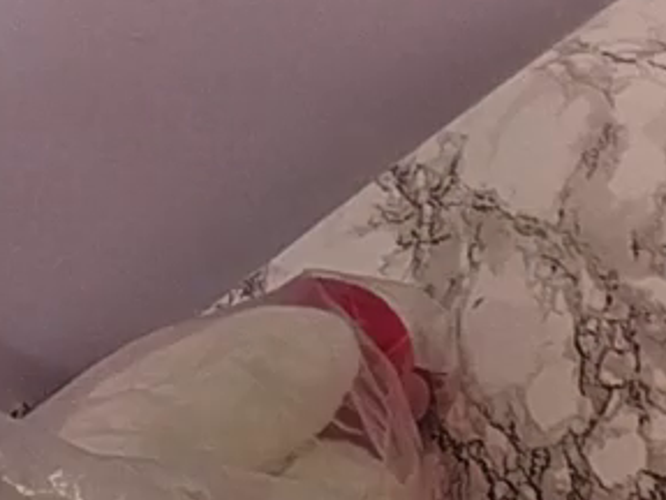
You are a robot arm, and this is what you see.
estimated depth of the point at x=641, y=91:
40.0 cm.
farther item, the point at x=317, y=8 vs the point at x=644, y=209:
The point at x=317, y=8.
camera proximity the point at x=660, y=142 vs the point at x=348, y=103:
The point at x=660, y=142.
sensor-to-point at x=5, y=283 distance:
58.8 cm.
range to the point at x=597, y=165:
38.0 cm.
